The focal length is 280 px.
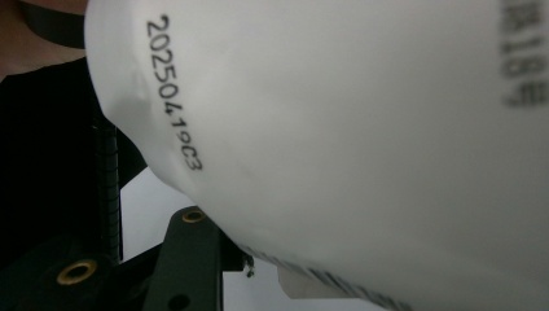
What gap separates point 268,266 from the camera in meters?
0.190

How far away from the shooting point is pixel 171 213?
29.5 centimetres

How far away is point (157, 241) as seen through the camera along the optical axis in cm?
27.2

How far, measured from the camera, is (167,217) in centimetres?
29.3

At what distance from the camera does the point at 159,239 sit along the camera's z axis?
0.274 m
